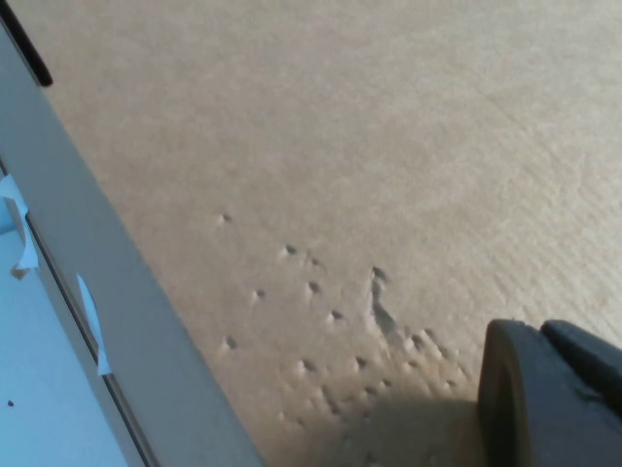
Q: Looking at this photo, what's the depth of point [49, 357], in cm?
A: about 43.3cm
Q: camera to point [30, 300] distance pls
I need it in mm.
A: about 459mm
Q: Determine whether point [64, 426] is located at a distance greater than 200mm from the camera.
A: yes
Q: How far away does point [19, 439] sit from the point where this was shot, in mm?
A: about 396mm
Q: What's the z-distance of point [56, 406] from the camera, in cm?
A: about 41.3cm
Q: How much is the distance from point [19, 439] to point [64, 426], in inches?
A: about 1.1in
